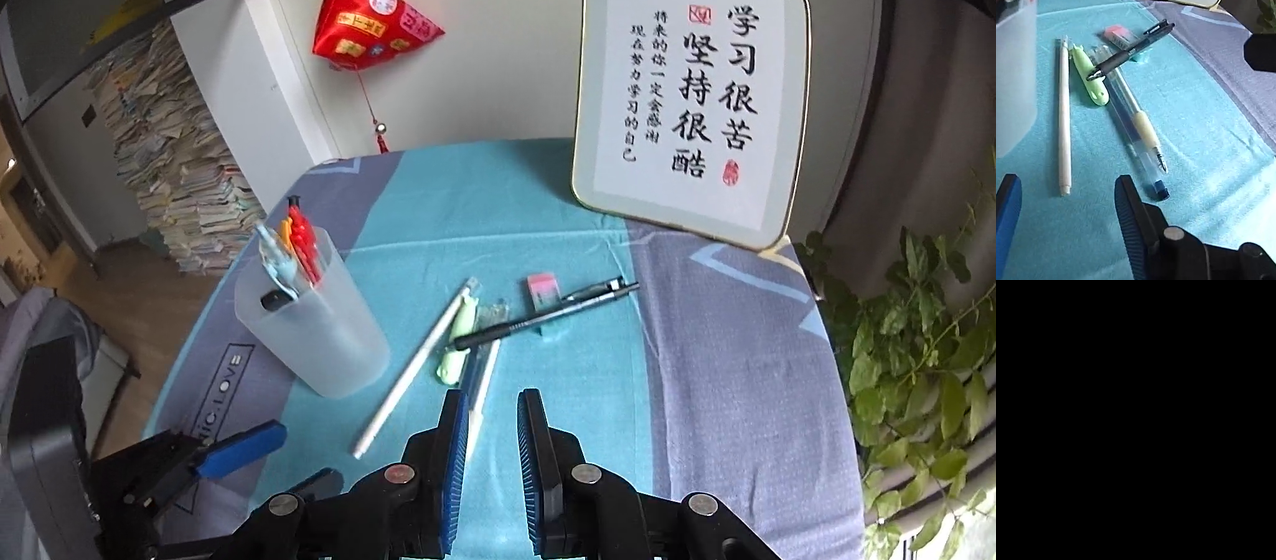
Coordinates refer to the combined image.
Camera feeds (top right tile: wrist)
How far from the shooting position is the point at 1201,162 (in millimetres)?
197

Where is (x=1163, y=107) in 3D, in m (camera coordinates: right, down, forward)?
(0.023, -0.026, 0.219)

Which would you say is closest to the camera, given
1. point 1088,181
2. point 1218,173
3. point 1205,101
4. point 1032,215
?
point 1032,215

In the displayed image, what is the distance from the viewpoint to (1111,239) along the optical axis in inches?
5.85

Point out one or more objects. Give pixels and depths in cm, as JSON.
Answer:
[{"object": "white pen", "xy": [1064, 115], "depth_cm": 18.3}]

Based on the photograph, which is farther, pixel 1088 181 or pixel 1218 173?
pixel 1218 173

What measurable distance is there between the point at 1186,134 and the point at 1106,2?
0.651 ft

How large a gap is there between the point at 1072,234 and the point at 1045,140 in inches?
2.65

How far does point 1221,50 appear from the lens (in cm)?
29.6

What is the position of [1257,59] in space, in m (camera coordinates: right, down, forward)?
(0.060, -0.036, 0.115)

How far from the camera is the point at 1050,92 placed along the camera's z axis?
19.7 centimetres

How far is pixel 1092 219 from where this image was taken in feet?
0.500

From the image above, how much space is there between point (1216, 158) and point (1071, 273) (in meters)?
0.132

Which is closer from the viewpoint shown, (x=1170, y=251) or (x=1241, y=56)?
(x=1170, y=251)

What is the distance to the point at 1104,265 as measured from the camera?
5.45 inches

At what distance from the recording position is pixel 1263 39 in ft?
0.368

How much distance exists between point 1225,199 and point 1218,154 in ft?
0.123

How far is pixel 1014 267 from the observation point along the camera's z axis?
123 mm
